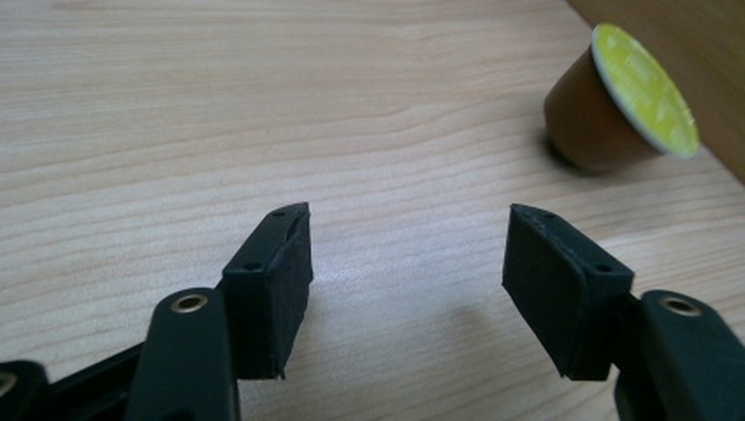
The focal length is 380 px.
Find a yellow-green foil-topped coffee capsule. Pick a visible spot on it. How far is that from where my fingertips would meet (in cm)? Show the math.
Where the fingertips would meet: pixel (405, 236), depth ≈ 11.4 cm
Yellow-green foil-topped coffee capsule: pixel (645, 93), depth ≈ 12.8 cm
Forward = object depth - fingertip depth = 12.8 - 11.4 = 1.4 cm
Right of the fingertips ≈ 8.3 cm
Down from the fingertips ≈ -4.7 cm
Straight-line distance = √(forward² + right² + down²) = √(1.4² + 8.3² + (-4.7)²) = 9.6 cm
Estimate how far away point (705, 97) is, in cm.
16.2
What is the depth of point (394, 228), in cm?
13.3
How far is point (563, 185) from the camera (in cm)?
15.0
